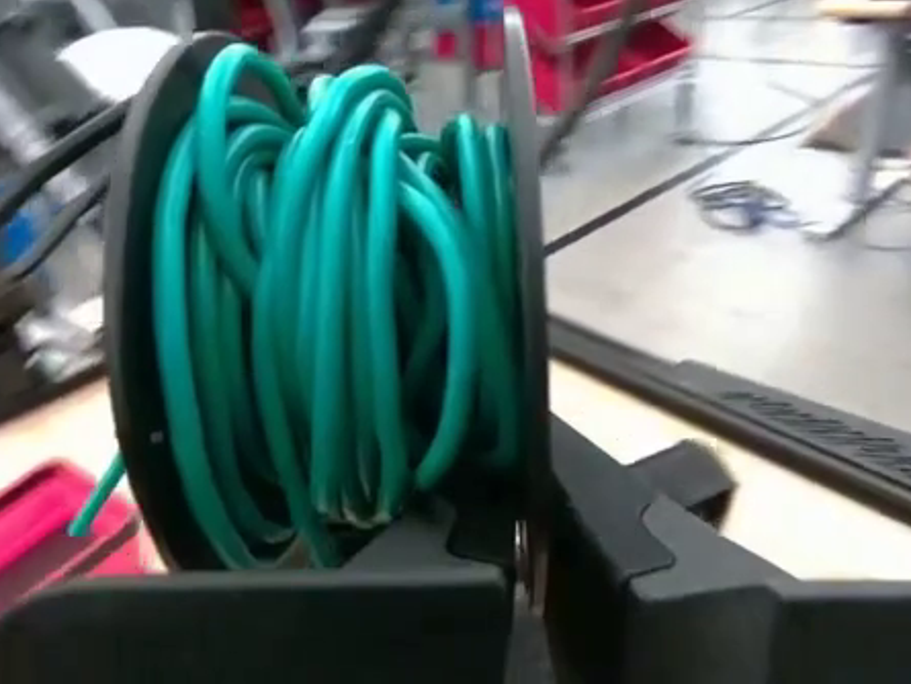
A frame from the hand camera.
The spool seen at x=164, y=508: nearer than 11 cm to the end effector's fingertips? Write 1 for yes and 0 for no.
Answer: 1
